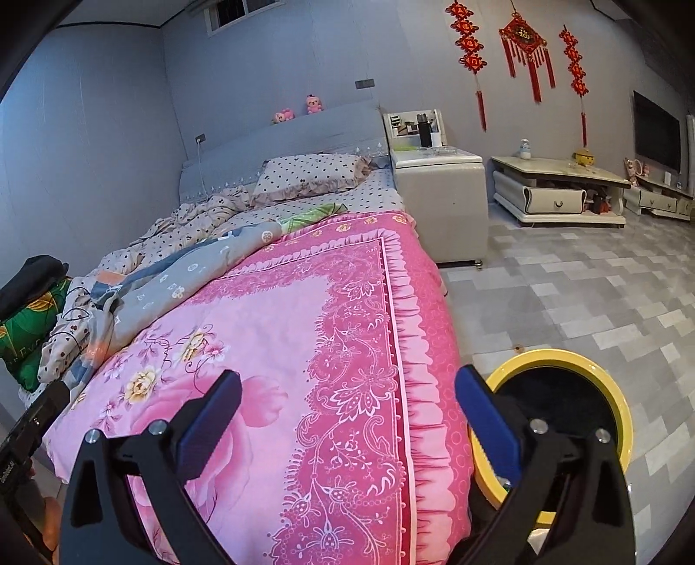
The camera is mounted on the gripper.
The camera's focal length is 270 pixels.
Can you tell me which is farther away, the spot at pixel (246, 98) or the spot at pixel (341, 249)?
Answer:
spot at pixel (246, 98)
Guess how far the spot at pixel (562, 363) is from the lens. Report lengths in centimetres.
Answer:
31.1
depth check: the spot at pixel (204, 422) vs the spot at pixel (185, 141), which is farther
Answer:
spot at pixel (185, 141)
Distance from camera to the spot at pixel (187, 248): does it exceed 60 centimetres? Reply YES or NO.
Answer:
YES
